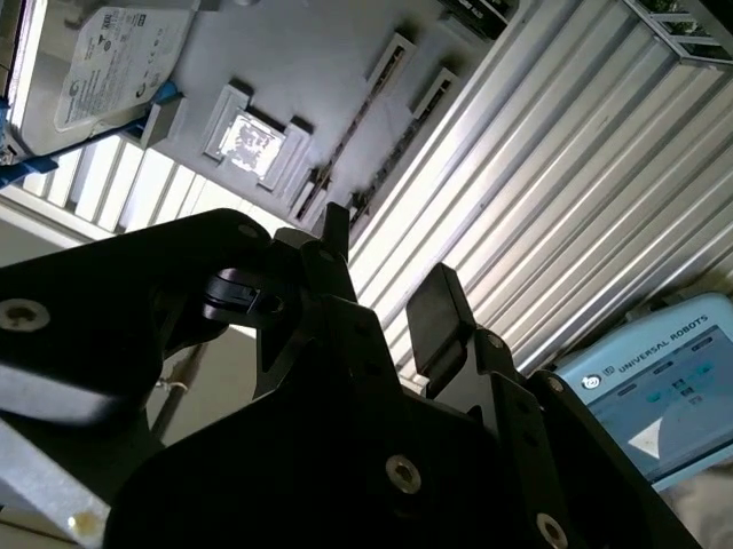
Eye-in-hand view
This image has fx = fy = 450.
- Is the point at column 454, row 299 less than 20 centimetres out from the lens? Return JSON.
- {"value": true}
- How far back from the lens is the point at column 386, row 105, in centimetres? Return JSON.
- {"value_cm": 31.2}
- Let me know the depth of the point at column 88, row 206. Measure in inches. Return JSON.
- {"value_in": 14.1}
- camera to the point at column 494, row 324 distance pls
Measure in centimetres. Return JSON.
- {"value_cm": 41.3}
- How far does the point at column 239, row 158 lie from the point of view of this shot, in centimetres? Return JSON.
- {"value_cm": 32.0}
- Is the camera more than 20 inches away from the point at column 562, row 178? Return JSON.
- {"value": false}
